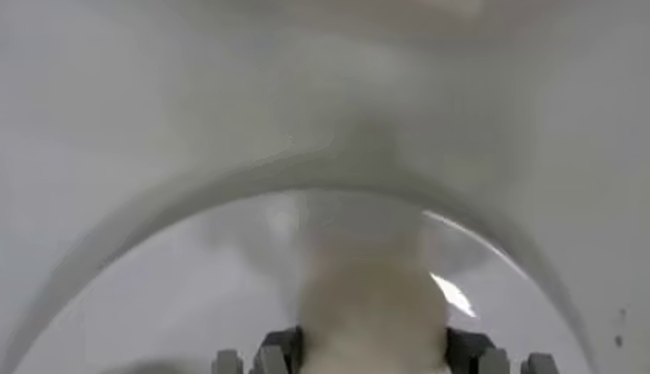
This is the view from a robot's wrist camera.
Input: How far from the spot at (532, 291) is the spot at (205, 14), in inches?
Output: My estimate is 9.0 inches.
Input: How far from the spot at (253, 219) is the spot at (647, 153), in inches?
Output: My estimate is 9.7 inches.
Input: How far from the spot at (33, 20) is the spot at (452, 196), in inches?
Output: My estimate is 9.2 inches.
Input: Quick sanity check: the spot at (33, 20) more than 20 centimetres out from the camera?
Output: Yep
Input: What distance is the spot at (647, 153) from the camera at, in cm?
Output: Around 30.5 centimetres.
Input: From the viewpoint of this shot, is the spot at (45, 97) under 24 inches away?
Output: Yep
